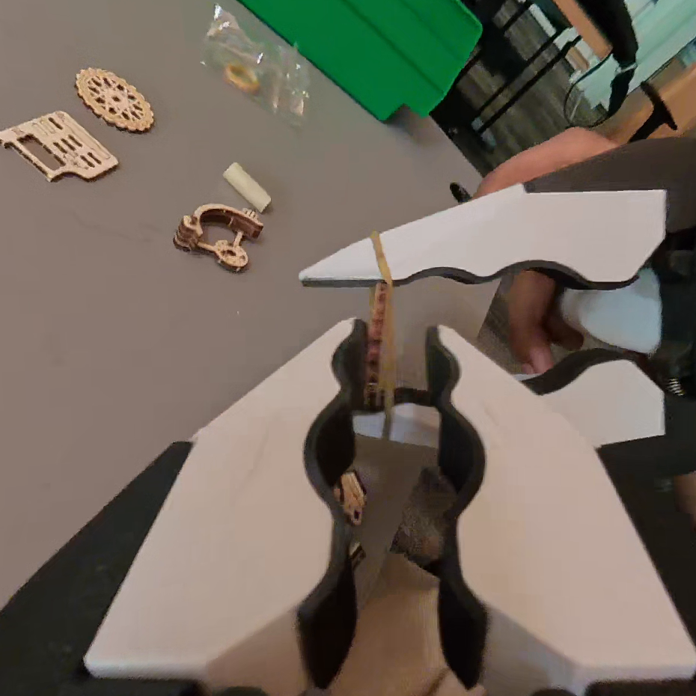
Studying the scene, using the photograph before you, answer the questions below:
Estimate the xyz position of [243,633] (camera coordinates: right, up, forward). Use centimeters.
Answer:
(-1.1, -3.2, 6.6)

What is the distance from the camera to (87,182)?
0.849ft

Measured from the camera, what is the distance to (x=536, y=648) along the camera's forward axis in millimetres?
62

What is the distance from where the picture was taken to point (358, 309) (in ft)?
1.082

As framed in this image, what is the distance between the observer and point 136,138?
292 millimetres

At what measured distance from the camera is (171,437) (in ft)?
0.713

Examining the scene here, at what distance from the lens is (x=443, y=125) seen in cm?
272.3

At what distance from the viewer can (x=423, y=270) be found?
0.160 metres

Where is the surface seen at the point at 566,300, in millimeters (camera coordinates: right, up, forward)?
(84, 17, 220)

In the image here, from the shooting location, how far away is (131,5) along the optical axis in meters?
0.347

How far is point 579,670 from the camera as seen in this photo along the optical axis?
5.9cm
